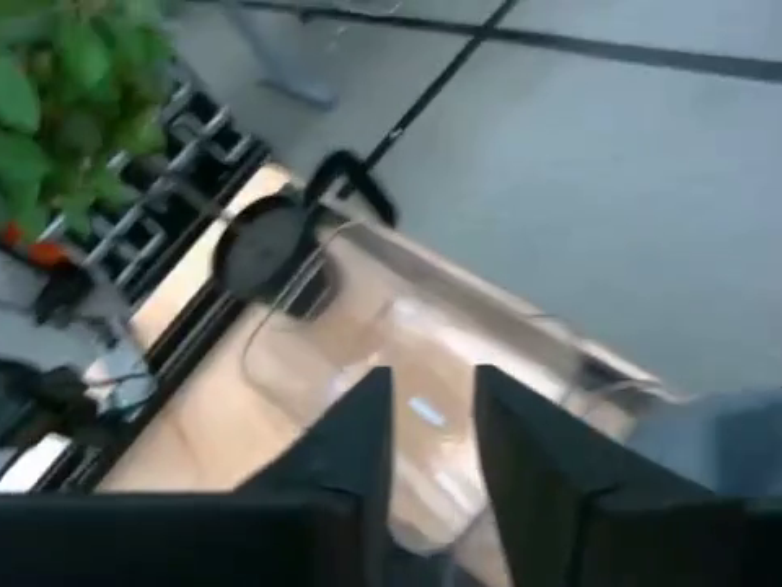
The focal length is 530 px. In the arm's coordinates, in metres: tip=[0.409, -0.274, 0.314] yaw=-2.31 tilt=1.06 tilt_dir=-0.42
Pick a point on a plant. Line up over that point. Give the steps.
Plant: pixel (12, 87)
Spot straight below the gripper: (635, 573)
Offset right in the image ≈ -0.209 m
Offset up in the image ≈ 0.204 m
Image right, in the arm's axes = (cos(yaw), sin(yaw)) = (cos(-2.31), sin(-2.31)) = (-0.674, -0.739)
Image up, in the arm's axes = (-sin(yaw), cos(yaw)) = (0.739, -0.674)
Move = offset right · image right + offset up · image up = -0.209 · (-0.674, -0.739) + 0.204 · (0.739, -0.674) = (0.292, 0.017) m
Goal = tip + move = (0.409, -0.274) + (0.292, 0.017) = (0.701, -0.257) m
Length of the move = √(0.292² + 0.017²) = 0.292 m
Lined up already (within 0.02 m)? 0.292 ≥ 0.02, so no
